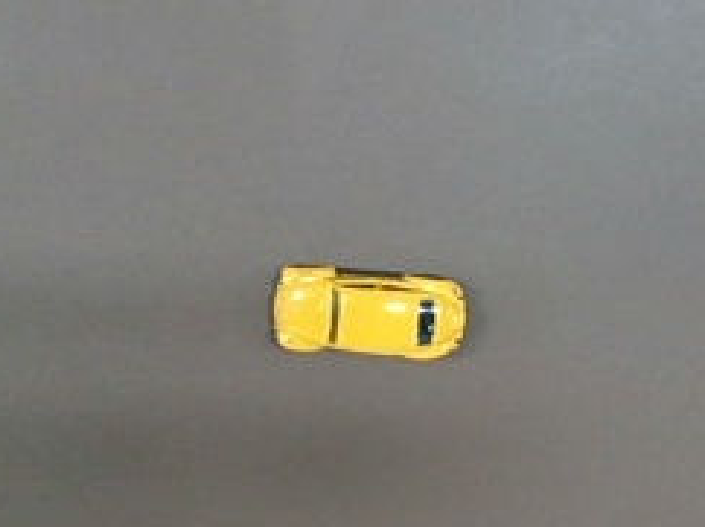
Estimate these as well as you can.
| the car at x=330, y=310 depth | 61.0 centimeters |
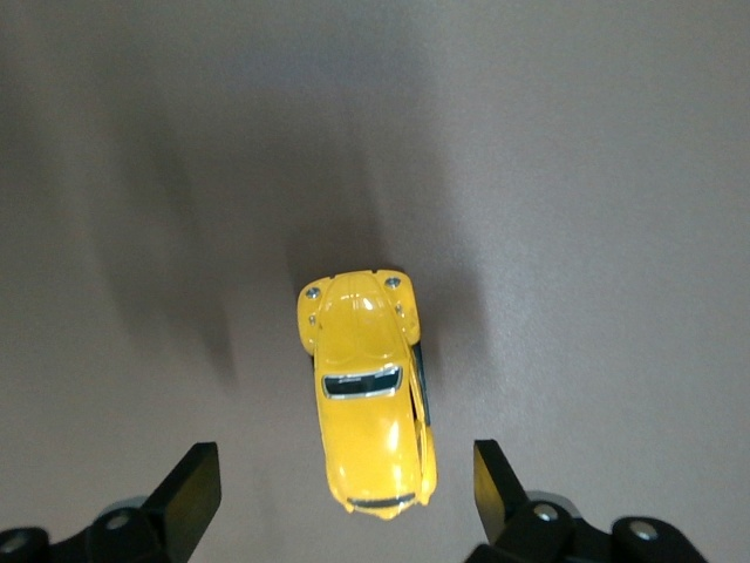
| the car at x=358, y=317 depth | 15.6 centimeters |
